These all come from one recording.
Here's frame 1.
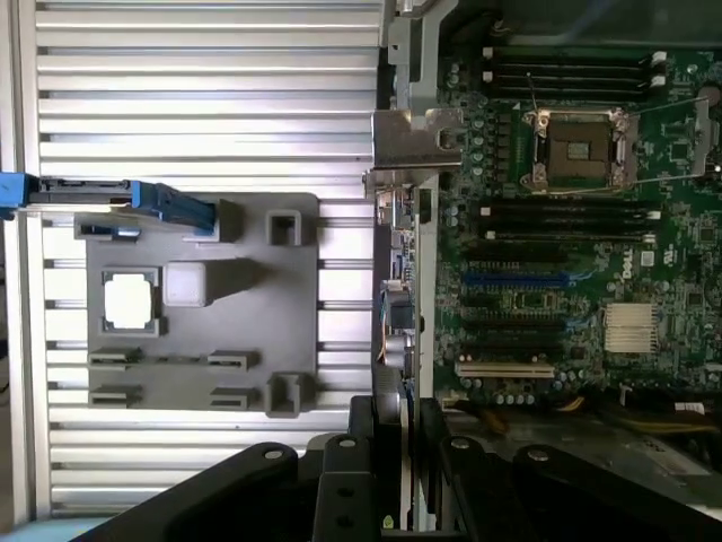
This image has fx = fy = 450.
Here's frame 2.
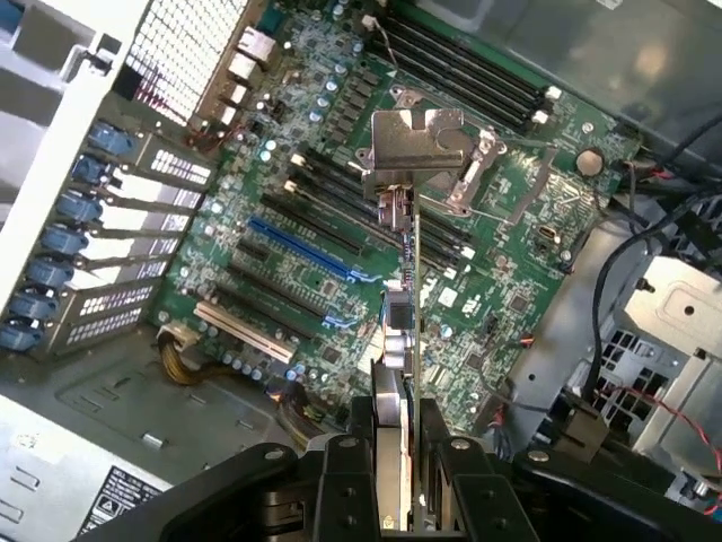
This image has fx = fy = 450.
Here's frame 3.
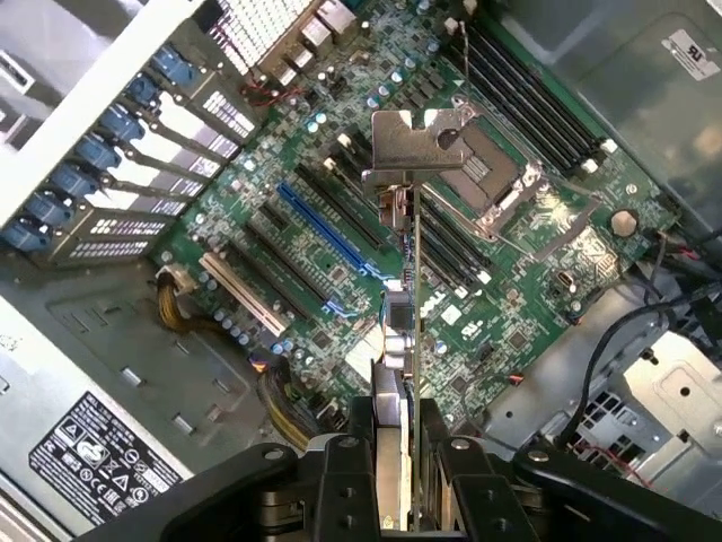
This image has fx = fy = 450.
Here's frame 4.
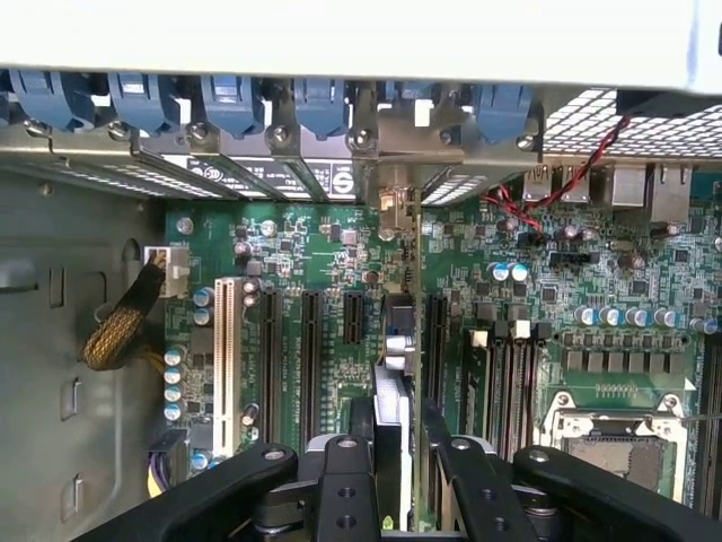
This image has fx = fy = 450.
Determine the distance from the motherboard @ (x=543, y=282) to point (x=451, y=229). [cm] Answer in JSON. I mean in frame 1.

{"answer_cm": 9.4}

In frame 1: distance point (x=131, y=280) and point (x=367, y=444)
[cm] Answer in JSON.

{"answer_cm": 36.3}

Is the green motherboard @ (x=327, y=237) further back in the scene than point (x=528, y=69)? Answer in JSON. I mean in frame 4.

{"answer": true}

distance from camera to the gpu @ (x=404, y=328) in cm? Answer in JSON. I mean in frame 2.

{"answer_cm": 14.3}

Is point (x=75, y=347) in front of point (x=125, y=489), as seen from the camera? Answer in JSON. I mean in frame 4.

{"answer": true}

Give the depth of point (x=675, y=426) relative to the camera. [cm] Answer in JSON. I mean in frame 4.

{"answer_cm": 22.3}

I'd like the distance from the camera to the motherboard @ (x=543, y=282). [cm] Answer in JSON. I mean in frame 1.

{"answer_cm": 39.5}

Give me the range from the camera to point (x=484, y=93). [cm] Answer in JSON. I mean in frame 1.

{"answer_cm": 38.9}

